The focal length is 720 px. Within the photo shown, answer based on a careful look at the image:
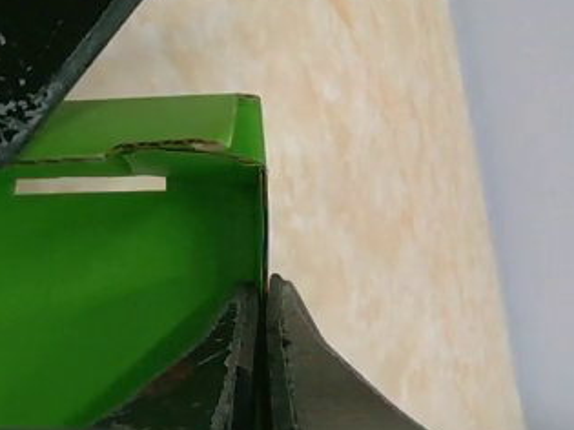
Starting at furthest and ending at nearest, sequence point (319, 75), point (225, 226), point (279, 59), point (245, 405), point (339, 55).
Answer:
1. point (339, 55)
2. point (319, 75)
3. point (279, 59)
4. point (225, 226)
5. point (245, 405)

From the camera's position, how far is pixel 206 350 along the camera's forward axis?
0.337 feet

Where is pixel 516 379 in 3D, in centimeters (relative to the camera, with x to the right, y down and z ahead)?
(24.6, 17.6, 76.9)

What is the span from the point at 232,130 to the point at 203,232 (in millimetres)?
38

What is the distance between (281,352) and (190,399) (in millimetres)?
20

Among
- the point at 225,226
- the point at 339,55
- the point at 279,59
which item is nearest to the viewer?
the point at 225,226

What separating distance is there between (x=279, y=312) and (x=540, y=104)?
58.0cm

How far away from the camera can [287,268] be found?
12.86 inches

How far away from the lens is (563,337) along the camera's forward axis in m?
0.729

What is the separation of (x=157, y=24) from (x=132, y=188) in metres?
0.114

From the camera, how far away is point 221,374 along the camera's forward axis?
94mm

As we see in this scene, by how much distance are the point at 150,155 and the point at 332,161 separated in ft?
0.839

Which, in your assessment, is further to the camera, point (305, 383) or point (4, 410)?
point (4, 410)

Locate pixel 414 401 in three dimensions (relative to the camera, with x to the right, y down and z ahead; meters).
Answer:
(0.082, 0.121, 0.465)

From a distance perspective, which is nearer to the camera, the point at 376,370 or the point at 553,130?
the point at 376,370

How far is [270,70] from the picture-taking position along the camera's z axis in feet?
1.068

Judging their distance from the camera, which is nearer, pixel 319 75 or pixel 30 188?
pixel 30 188

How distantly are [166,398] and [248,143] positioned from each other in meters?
0.066

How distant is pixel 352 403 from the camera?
85 mm

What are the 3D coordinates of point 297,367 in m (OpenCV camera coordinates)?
(0.001, 0.020, 0.097)

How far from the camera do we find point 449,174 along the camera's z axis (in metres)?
0.583

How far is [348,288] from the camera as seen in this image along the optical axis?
1.266 ft

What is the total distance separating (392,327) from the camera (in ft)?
1.447
